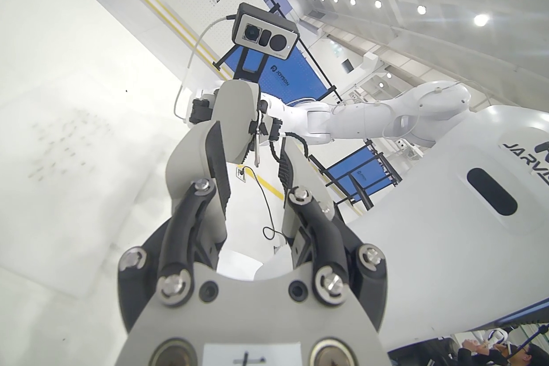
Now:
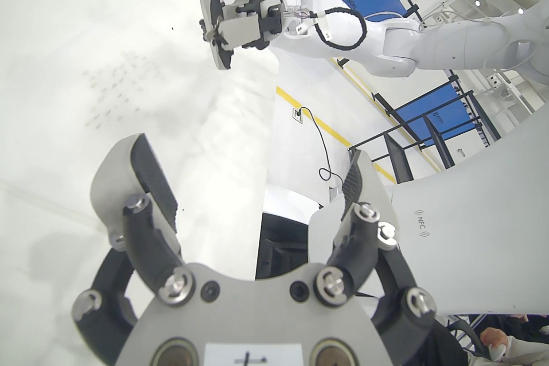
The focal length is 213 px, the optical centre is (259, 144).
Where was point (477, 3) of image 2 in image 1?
[381, 85]
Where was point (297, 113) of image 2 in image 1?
[241, 172]
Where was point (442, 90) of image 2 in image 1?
[361, 152]
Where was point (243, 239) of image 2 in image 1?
hidden
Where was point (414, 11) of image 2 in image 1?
[333, 90]
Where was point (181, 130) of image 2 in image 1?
[126, 185]
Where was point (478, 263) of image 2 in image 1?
[393, 292]
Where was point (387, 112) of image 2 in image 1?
[320, 171]
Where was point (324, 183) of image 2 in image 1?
[268, 242]
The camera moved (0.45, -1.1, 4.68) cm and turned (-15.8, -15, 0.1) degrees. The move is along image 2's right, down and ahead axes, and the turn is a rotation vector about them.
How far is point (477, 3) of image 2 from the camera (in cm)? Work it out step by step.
Match in image 1: (381, 85)
Lens distortion: too large to triangulate
Estimated depth ≈ 343.9 cm
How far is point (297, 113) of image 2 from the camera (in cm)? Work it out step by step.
Match in image 1: (241, 172)
Lens distortion: small
Corrected for the turn = (241, 172) rotated by (15.8, 15, -0.1) degrees = (298, 113)
Disparity in x = 298 - 297 = 1 px, too small to triangulate
Estimated depth ≈ 199.9 cm
